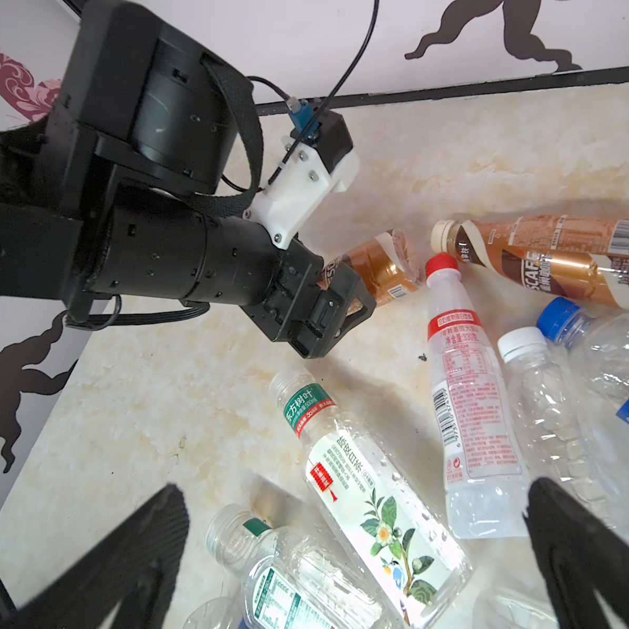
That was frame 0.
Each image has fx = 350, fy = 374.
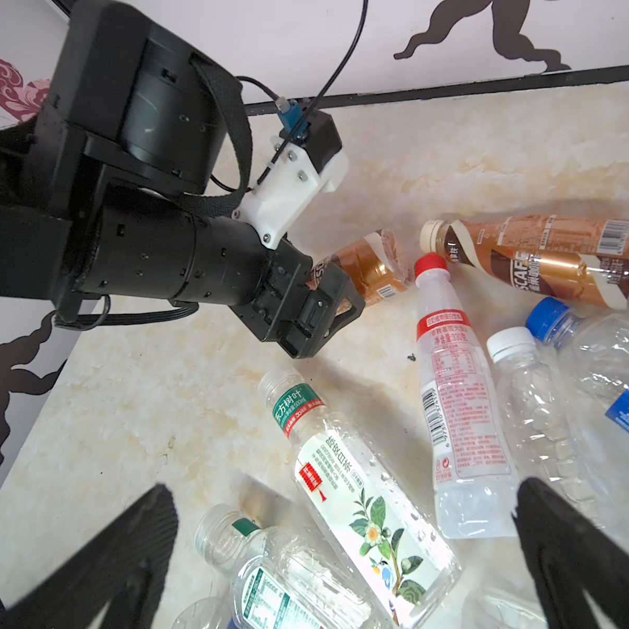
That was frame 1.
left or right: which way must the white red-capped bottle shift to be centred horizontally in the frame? left
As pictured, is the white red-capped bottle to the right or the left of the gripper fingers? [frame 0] right
